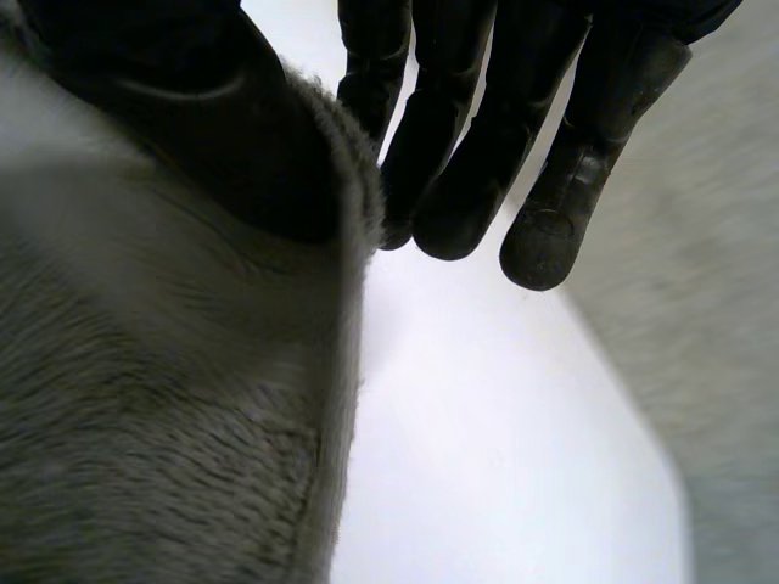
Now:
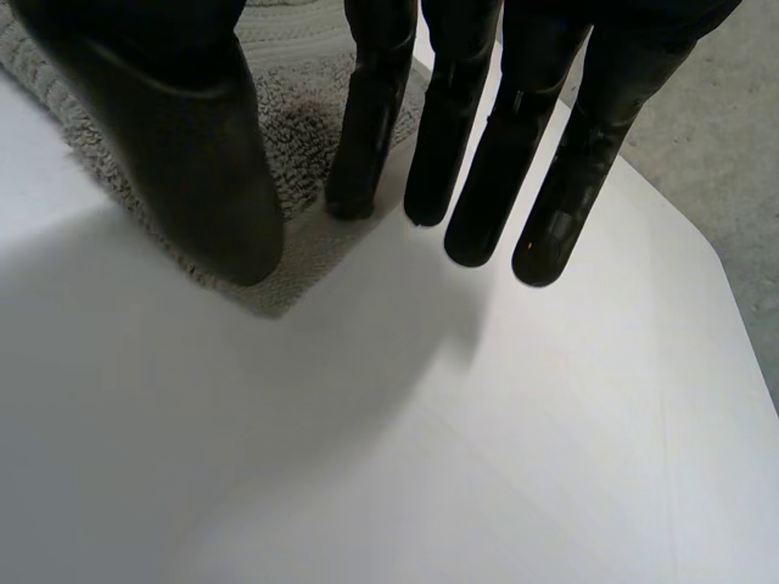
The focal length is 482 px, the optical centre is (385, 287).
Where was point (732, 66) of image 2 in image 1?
[727, 340]
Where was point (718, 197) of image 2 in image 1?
[694, 443]
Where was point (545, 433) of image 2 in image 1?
out of view
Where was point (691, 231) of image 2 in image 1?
[664, 468]
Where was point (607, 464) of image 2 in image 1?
out of view
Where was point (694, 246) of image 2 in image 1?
[662, 491]
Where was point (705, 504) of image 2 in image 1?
out of view
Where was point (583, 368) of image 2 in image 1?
out of view
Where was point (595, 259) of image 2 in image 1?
[567, 549]
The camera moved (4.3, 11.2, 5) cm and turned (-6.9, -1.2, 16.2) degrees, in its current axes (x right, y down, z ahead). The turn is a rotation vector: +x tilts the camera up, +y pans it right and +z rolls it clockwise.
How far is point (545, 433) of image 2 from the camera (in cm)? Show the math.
In image 1: out of view, so can't triangulate
Estimated depth ≈ 15.5 cm
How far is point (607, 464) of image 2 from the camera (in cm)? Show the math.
In image 1: out of view, so can't triangulate
Estimated depth ≈ 16.8 cm
